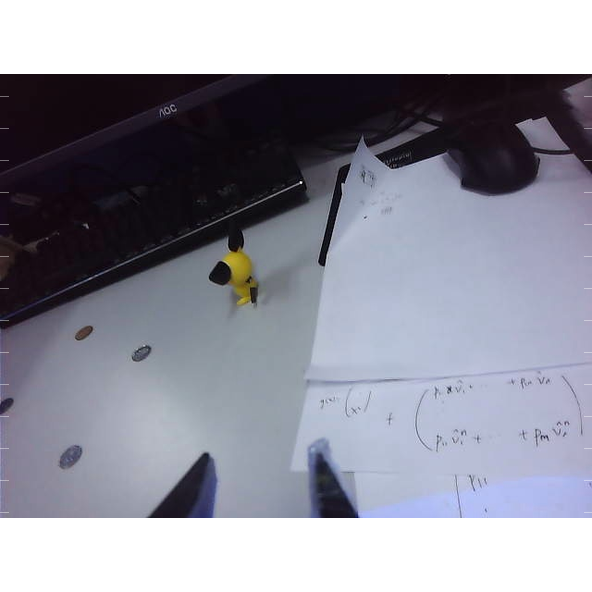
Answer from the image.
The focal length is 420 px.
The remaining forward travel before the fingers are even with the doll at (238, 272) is 10.5 inches.
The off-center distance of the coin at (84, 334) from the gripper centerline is 9.2 inches left.
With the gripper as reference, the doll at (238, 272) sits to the left.
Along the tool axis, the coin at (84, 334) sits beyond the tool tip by 11.9 inches.
